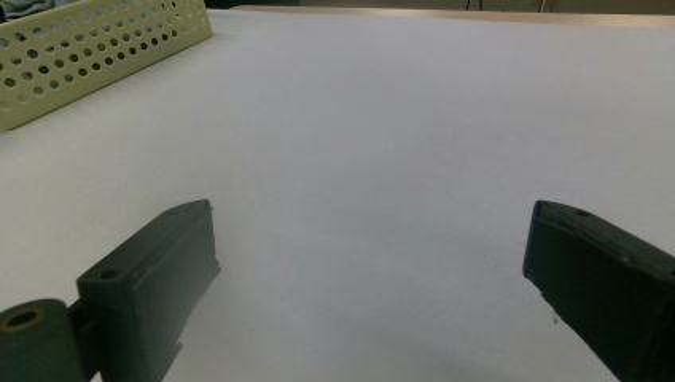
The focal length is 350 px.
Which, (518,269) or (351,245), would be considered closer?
(518,269)

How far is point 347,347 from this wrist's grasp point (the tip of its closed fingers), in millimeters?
61

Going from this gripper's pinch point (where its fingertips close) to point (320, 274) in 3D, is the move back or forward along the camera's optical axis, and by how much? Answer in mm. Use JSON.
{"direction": "forward", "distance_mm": 51}

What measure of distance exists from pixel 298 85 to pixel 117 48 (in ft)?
0.718

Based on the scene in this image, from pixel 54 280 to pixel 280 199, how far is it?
0.412 feet

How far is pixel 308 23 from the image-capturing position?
0.455 meters

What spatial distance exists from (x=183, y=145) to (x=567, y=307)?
26.1 centimetres

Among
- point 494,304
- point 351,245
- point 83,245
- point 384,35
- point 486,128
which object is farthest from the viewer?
point 384,35

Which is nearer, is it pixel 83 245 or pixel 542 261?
pixel 542 261

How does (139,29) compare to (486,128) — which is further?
(139,29)

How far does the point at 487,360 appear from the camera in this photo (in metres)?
0.126

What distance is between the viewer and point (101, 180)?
246 millimetres

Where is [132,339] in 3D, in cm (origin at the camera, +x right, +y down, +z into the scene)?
(-3.5, 2.6, 5.9)

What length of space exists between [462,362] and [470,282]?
35 mm

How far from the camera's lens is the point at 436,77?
11.55 inches

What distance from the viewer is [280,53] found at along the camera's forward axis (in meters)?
0.386

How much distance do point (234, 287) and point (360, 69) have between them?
23.9 centimetres

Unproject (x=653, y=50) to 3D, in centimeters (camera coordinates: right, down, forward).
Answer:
(25.5, -11.3, 27.8)

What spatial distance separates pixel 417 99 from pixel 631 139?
0.136 metres

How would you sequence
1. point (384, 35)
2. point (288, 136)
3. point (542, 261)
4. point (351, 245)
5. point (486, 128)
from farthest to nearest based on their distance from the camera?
point (384, 35) > point (288, 136) > point (486, 128) > point (351, 245) > point (542, 261)

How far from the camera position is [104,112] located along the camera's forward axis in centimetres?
33.2

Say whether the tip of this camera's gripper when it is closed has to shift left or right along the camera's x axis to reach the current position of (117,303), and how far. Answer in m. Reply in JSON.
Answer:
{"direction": "left", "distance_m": 0.045}

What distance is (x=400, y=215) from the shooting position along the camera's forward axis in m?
0.184

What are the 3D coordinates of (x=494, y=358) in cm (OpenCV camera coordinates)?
(5.8, 6.2, 12.6)

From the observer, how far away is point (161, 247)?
2.62 inches

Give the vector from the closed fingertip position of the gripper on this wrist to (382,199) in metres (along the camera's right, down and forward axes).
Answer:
(0.017, -0.001, 0.083)

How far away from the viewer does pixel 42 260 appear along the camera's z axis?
0.636 ft
